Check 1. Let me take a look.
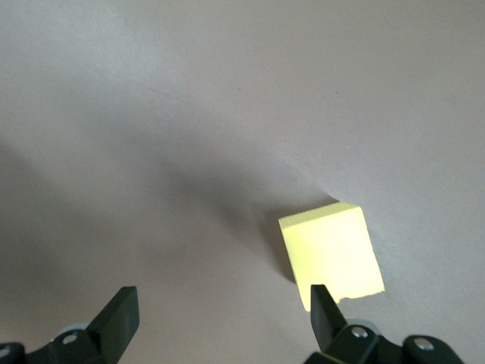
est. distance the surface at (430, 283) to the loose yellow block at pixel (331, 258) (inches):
5
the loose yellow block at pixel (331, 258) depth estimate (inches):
8
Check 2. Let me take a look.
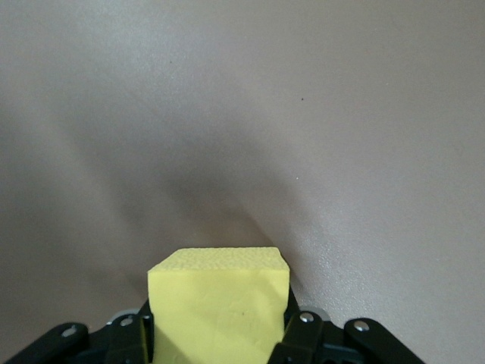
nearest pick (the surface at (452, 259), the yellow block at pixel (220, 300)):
yellow block at pixel (220, 300)
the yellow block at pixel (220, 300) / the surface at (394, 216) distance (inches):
5
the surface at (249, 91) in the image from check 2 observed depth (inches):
7
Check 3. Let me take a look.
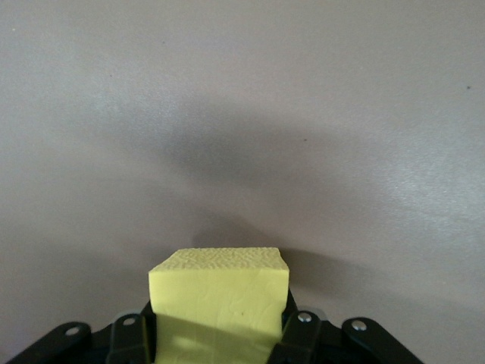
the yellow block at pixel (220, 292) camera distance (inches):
5
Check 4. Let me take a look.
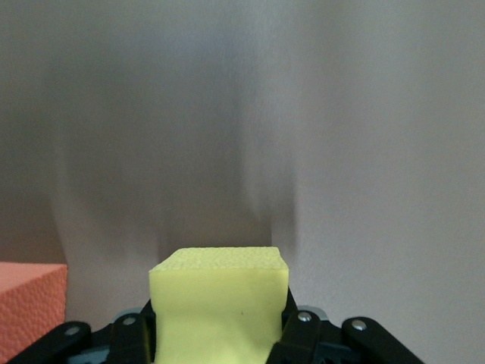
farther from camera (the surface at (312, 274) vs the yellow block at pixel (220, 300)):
surface at (312, 274)
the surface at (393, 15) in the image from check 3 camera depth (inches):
6
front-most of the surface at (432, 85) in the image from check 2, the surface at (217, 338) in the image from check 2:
surface at (217, 338) in the image from check 2
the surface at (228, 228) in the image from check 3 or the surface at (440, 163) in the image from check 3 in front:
surface at (440, 163) in the image from check 3
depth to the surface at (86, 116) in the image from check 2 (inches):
8
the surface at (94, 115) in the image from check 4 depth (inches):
7
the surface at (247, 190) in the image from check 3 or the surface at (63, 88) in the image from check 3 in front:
surface at (247, 190) in the image from check 3
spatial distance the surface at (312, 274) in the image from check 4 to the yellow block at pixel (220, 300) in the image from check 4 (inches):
3
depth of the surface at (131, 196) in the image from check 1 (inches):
11
